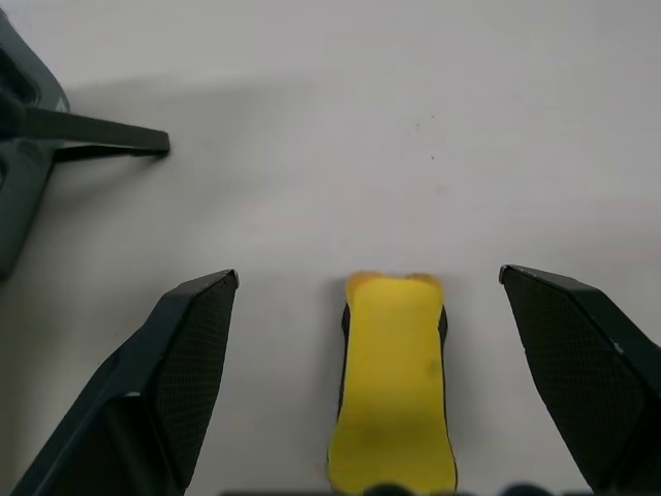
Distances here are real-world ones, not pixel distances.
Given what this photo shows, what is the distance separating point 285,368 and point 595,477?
0.103 metres

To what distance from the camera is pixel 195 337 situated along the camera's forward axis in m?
0.075

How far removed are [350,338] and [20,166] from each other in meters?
0.170

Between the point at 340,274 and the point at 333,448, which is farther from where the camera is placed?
the point at 340,274

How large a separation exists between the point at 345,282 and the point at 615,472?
4.40 inches

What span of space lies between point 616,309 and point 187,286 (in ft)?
0.269

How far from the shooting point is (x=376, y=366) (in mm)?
127

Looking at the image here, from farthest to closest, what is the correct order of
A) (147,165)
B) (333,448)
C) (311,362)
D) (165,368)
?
(147,165) > (311,362) > (333,448) > (165,368)

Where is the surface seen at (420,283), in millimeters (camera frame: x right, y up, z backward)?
(33, -12, -140)

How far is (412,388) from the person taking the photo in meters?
0.123

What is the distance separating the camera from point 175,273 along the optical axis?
0.174 meters

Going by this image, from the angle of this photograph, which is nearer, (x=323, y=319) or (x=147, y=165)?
(x=323, y=319)

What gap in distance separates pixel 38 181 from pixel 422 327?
0.195 m

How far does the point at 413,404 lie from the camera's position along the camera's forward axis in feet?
0.397

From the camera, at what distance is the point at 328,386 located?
148 mm

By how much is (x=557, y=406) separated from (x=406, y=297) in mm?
63

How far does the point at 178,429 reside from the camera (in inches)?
2.65

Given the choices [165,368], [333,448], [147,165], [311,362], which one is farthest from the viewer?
[147,165]

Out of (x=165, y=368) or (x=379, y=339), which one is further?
(x=379, y=339)

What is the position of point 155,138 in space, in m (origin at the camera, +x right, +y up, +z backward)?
(-0.082, 0.052, -0.195)

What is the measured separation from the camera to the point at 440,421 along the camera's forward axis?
11.8 cm

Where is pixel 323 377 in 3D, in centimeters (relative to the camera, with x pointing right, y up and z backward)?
(-0.1, -4.8, -15.0)

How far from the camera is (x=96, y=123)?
0.158m
